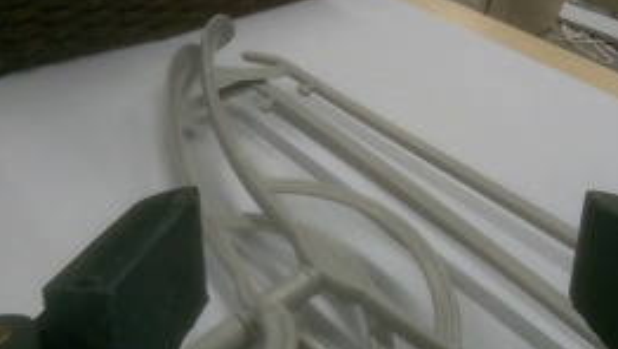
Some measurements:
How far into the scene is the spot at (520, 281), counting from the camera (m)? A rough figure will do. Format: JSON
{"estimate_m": 0.24}
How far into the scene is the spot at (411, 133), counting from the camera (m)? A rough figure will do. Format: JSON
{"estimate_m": 0.34}
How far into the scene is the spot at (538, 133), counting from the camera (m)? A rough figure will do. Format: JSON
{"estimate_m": 0.35}
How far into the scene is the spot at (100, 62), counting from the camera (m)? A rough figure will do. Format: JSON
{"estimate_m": 0.39}
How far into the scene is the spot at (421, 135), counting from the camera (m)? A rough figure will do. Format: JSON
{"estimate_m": 0.34}
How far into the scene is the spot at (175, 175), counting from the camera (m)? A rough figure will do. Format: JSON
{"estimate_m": 0.29}
